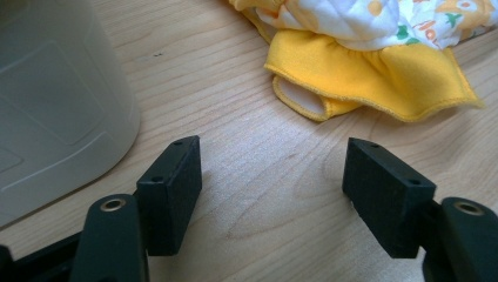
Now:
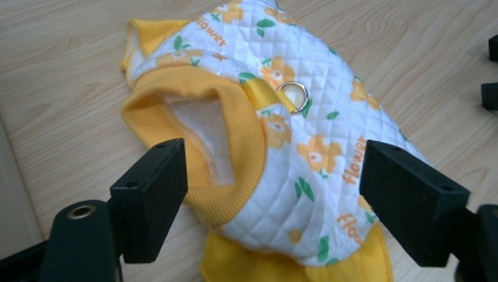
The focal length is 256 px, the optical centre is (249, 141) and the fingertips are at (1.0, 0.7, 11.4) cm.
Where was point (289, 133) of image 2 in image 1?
out of view
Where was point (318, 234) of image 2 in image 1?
[397, 20]
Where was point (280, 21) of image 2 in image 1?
out of view
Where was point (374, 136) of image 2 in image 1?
out of view
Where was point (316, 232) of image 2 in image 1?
[395, 14]
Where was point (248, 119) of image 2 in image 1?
out of view
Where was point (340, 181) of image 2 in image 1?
[411, 5]
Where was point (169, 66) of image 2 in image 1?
out of view
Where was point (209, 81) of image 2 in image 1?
out of view
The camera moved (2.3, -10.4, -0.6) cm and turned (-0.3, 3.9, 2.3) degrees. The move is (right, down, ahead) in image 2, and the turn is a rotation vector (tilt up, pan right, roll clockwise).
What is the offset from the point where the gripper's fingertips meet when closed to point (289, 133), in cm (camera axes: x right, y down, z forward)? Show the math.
In image 1: out of view, so can't triangulate
Estimated depth ≈ 14.1 cm
Right of the camera = (x - centre x) · depth / focal length = (289 - 249) · 14.1 / 256 = 2.2 cm
Down from the camera = (y - centre y) · depth / focal length = (133 - 141) · 14.1 / 256 = -0.4 cm
From the fingertips = (right, down, depth) - fingertips = (2.2, -0.4, 14.1) - (1.0, 0.7, 11.4) = (1.2, -1.1, 2.7) cm
Between the fingers? no
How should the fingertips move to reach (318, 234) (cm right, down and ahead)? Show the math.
In image 1: (397, 20)
Lens distortion: small
Corrected for the turn = (397, 20) rotated by (0.3, -3.9, -2.3) degrees = (370, 17)
Disparity in y = 17 - 234 = -217 px
Pixels from centre = 17 - 141 = -124 px
Depth = (focal length · move down - pixels from centre · move ahead) / disparity = (256 · (-10.4) - (-124) · (-0.6)) / (-217) = (-2662.4 - 74.4) / (-217) = -2736.8 / (-217) = 12.6 cm
Right of the camera = (x - centre x) · depth / focal length = (318 - 249) · 12.6 / 256 = 3.4 cm
Down from the camera = (y - centre y) · depth / focal length = (234 - 141) · 12.6 / 256 = 4.6 cm
From the fingertips = (right, down, depth) - fingertips = (3.4, 4.6, 12.6) - (1.0, 0.7, 11.4) = (2.4, 3.9, 1.2) cm
Between the fingers? no
